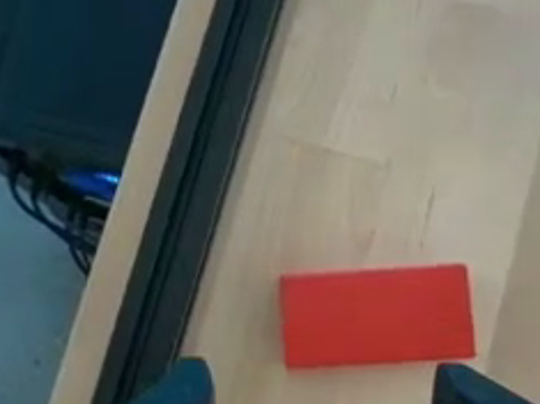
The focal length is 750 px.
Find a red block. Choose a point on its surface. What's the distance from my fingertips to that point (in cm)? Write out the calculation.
Where the fingertips would meet: at (329, 398), depth ≈ 11.0 cm
Red block: at (375, 315), depth ≈ 23.7 cm
Forward = object depth - fingertip depth = 23.7 - 11.0 = 12.7 cm
Right of the fingertips ≈ 2.7 cm
Down from the fingertips ≈ -0.4 cm
Total distance = √(forward² + right² + down²) = √(12.7² + 2.7² + (-0.4)²) = 13.0 cm
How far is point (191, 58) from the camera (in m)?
0.254
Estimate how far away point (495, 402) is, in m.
0.089
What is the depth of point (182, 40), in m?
0.258
